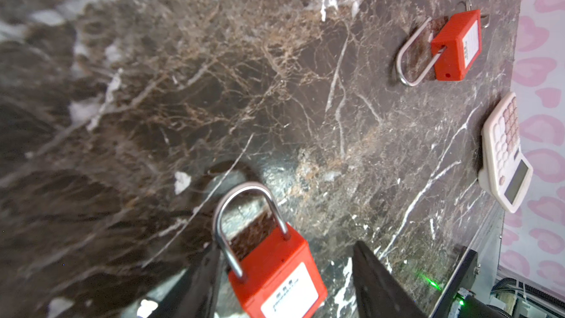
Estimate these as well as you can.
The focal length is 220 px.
(1) Turn the photo upside down with a half-turn. Is the white calculator then to the right or left of the red padlock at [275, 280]?
Solution: left
(2) If a visual-servo error is the red padlock's pixel position minus the white calculator's, does the x part of that error point right or left?
Solution: left
(3) Which would a tape measure from the camera show a bigger reading for, the red padlock or the white calculator?
Solution: the white calculator
